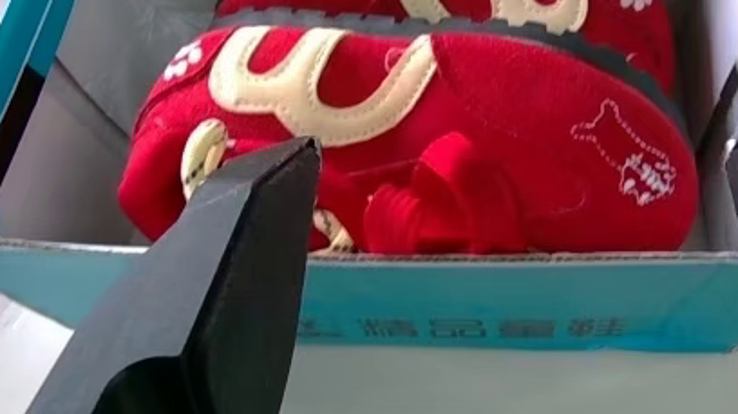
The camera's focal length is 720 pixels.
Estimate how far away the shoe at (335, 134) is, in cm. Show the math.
Real size ≈ 14.7 cm
Opposite edges: (136, 127), (690, 147)
Size in pixels = √((690 − 136)² + (147 − 127)²) = 554 px
Depth = focal length × real size / size in pixels = 720 × 14.7 / 554 = 19.1 cm
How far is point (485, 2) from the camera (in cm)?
22.0
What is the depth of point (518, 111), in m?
0.18
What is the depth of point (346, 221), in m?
0.18
